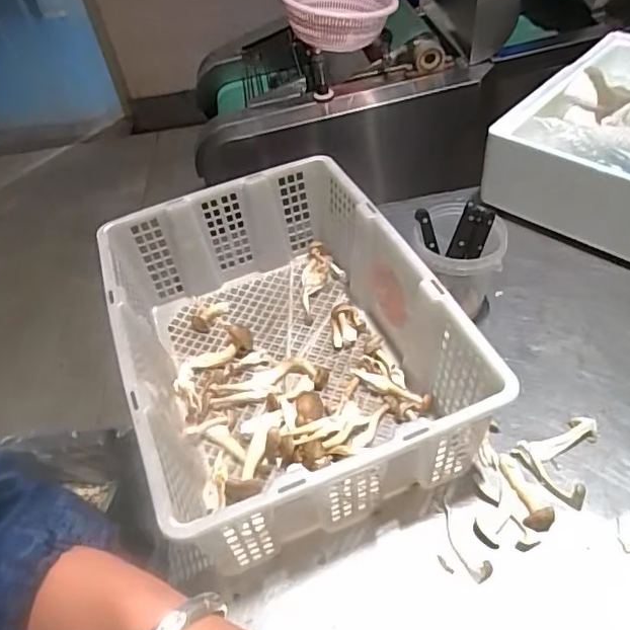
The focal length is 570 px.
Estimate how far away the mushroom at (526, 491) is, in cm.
61.6
